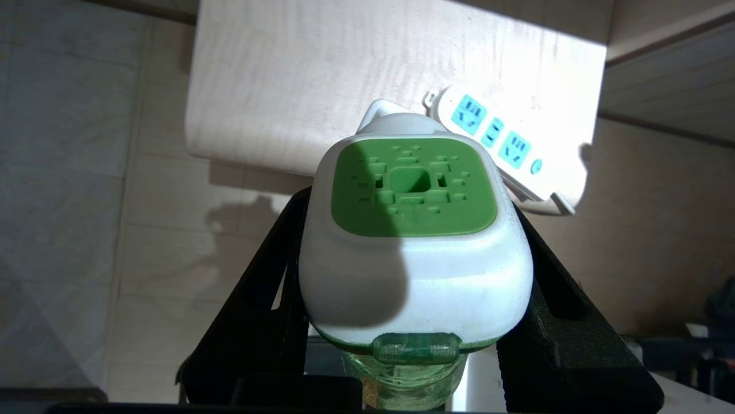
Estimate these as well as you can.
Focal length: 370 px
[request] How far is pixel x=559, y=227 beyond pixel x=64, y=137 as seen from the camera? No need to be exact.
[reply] approx. 301 millimetres
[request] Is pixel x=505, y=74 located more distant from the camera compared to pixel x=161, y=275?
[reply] no
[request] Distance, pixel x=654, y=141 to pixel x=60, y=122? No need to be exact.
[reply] approx. 1820 millimetres
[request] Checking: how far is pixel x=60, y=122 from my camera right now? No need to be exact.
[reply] approx. 961 millimetres
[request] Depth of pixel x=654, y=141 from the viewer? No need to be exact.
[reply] approx. 1286 millimetres
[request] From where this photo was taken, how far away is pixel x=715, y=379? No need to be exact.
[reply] approx. 509 millimetres
